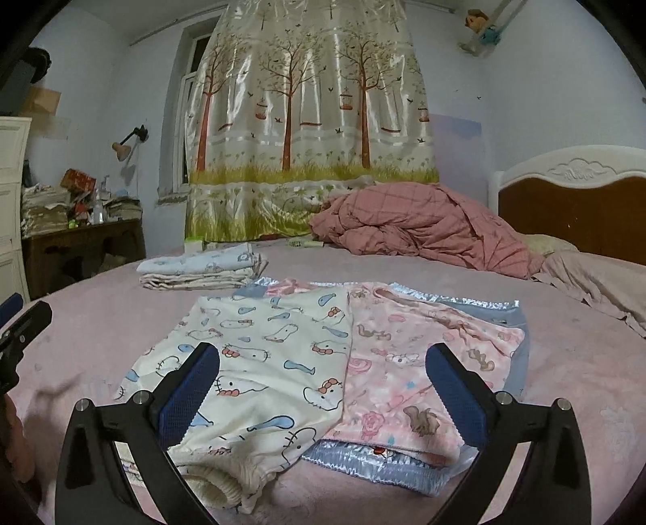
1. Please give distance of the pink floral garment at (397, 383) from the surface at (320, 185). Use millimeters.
Approximately 1202 millimetres.
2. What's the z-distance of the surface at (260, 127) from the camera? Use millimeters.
Approximately 1195 millimetres.
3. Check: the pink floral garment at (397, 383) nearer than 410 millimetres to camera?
Yep.
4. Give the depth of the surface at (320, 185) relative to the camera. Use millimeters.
Approximately 1261 millimetres.
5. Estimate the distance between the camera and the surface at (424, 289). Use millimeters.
Approximately 527 millimetres.
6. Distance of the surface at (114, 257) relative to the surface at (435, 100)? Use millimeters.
Approximately 2128 millimetres.
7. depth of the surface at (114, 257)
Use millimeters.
Approximately 1044 millimetres.
